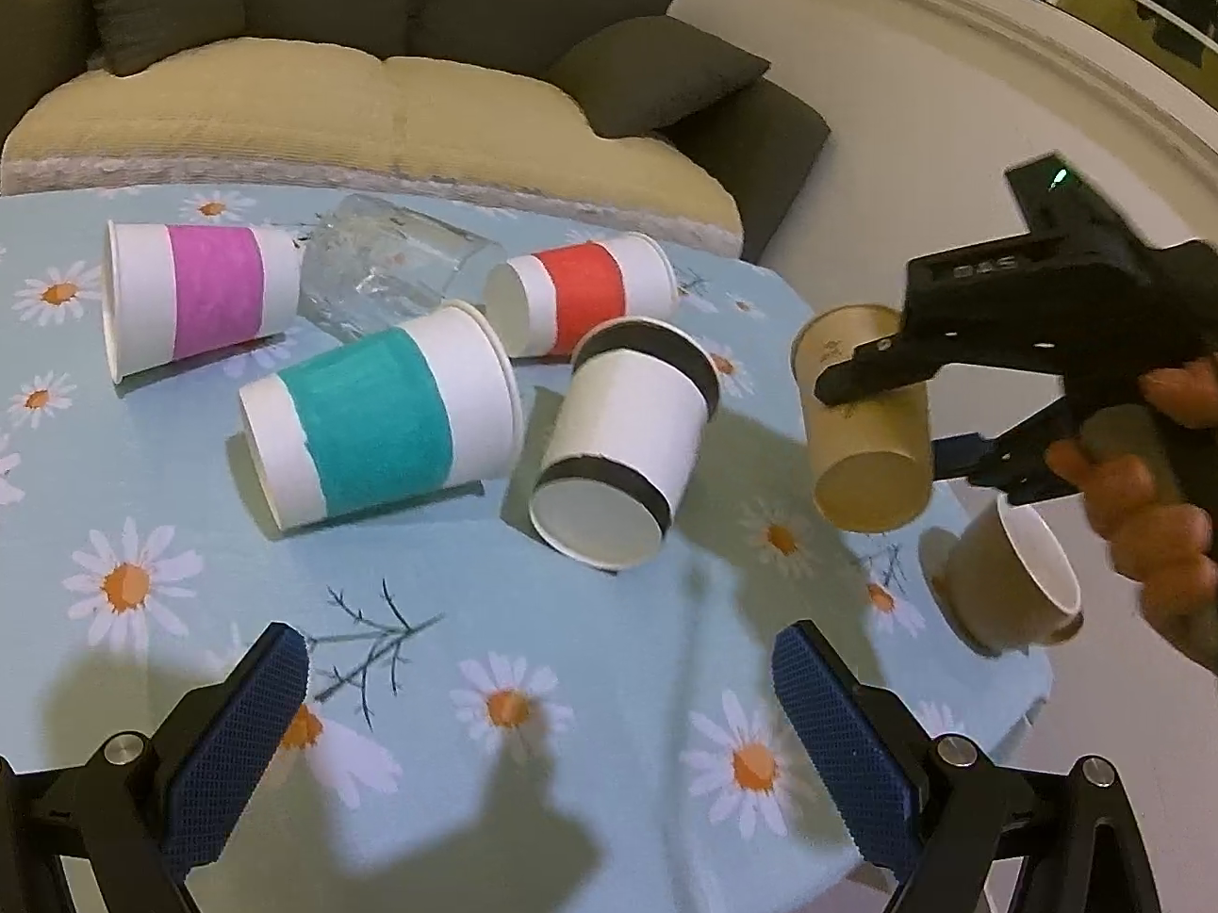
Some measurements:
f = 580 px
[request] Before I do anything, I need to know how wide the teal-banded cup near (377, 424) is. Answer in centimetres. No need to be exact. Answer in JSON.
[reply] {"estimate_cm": 6}
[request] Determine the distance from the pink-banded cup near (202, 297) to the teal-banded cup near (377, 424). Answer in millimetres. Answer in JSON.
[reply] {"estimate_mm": 108}
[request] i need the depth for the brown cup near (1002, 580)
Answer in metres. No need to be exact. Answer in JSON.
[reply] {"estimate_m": 0.26}
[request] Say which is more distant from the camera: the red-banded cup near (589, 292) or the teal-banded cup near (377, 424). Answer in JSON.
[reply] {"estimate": "red-banded cup"}
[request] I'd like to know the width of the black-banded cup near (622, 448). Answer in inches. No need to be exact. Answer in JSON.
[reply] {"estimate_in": 2}
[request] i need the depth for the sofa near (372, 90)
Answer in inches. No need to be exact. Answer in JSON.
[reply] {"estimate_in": 27}
